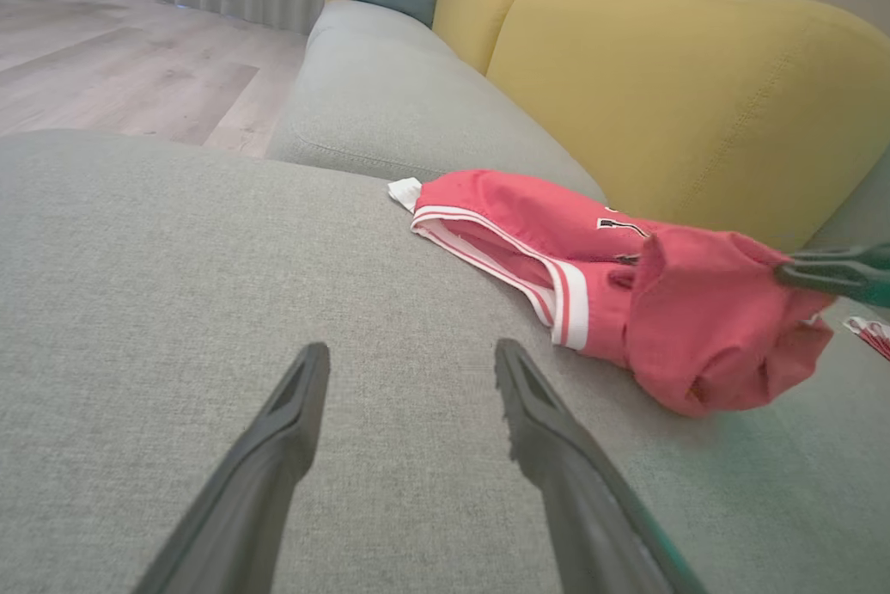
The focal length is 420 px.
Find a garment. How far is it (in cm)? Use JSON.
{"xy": [655, 296], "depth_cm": 20.4}
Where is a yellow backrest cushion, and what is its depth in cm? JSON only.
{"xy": [721, 95], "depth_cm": 57.8}
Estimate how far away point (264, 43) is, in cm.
253.5
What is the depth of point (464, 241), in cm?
32.7
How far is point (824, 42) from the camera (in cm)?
50.5
